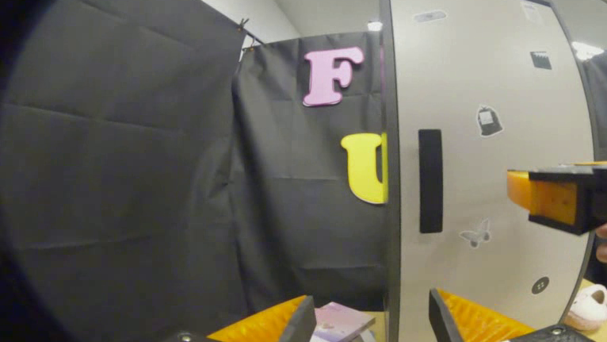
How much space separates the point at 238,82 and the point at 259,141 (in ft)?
1.228

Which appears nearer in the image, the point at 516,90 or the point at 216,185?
the point at 516,90

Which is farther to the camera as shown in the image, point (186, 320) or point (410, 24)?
point (186, 320)

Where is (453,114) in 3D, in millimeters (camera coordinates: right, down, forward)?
(218, -96, 317)

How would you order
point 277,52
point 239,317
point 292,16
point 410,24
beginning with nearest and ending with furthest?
point 410,24 < point 239,317 < point 277,52 < point 292,16

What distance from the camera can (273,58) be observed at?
1.178m

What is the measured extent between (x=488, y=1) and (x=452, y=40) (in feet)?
0.570

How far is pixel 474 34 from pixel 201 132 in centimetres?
98.3

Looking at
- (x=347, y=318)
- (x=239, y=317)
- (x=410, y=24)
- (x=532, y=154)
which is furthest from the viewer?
(x=239, y=317)

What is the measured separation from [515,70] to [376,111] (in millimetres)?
738

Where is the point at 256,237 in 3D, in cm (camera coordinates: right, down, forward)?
(-21.0, 31.6, 103.5)

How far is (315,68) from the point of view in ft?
3.656

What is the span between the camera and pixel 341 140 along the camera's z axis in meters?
1.031

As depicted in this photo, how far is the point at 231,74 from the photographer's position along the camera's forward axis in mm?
1156

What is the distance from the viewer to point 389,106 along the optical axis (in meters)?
0.346

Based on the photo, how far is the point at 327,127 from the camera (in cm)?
105.9

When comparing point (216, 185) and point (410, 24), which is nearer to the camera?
point (410, 24)

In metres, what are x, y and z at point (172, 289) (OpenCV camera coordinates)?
(-0.512, 0.476, 0.747)

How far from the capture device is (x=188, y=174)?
2.983ft

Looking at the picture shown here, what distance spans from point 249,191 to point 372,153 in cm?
54.3

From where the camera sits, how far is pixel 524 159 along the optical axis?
0.284 m

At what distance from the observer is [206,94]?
1003 millimetres

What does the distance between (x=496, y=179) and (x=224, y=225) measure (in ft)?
3.135
